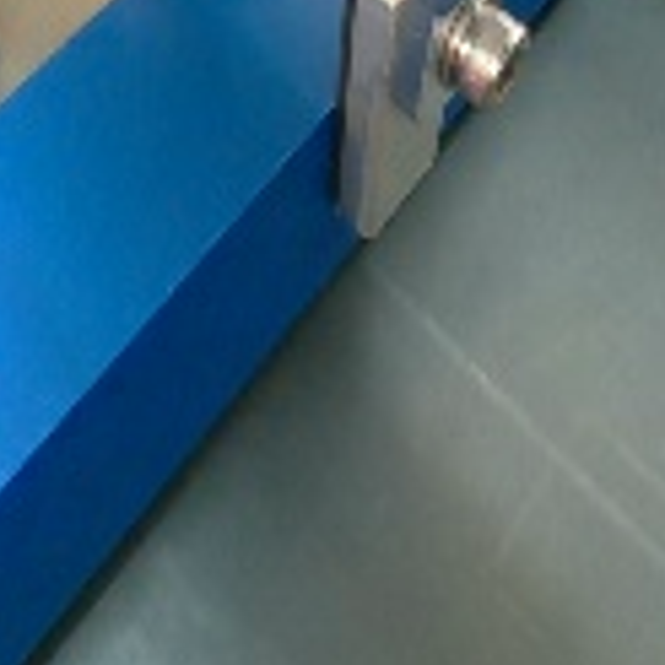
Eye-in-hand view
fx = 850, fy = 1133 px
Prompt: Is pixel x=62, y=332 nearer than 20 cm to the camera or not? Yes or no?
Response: Yes

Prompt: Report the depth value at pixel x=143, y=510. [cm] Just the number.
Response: 13.2

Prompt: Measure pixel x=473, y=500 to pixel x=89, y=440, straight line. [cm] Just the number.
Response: 7.2

